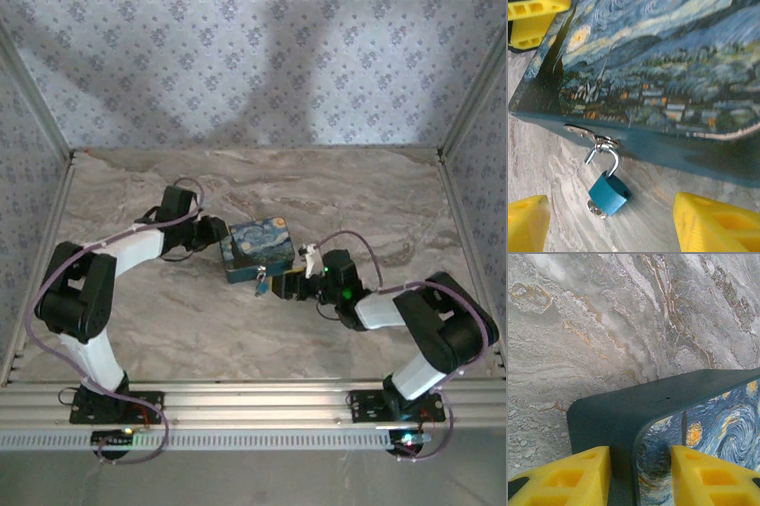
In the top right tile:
Side offset from my fingertips to the hasp @ 592,135, in cm?
Answer:
1.0 centimeters left
How big a vertical shift, in the tool frame, aims the gripper at the hasp @ 592,135, in cm?
Answer:
1.9 centimeters up
The hasp @ 592,135: how far in front of the fingers, along the direction the hand points, in cm?
Answer:
approximately 3.1 centimeters
